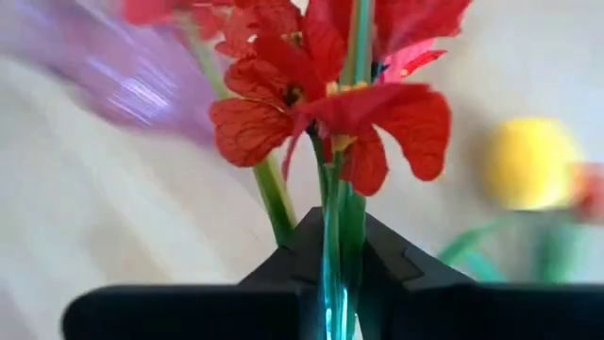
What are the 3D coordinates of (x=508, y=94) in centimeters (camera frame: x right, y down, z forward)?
(12.9, -4.6, 18.8)

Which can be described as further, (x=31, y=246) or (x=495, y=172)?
(x=31, y=246)

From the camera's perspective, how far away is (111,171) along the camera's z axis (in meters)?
0.269

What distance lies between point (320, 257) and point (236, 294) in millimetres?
36

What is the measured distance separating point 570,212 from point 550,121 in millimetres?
55

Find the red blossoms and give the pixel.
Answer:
[321, 94]

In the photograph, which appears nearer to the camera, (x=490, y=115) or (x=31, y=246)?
(x=490, y=115)

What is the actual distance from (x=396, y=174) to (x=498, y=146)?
0.063 metres

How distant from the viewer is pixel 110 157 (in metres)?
0.270

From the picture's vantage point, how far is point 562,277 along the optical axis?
0.577 ft

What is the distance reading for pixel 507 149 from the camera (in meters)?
0.186

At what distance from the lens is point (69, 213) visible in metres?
0.281

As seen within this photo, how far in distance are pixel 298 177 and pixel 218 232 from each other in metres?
0.078

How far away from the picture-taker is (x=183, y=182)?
0.248m

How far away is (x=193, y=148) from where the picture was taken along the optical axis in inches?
9.74

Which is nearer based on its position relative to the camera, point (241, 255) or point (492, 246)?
point (492, 246)

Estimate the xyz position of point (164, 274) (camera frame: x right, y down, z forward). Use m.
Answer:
(-0.112, 0.087, 0.248)

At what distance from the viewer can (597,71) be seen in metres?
0.176
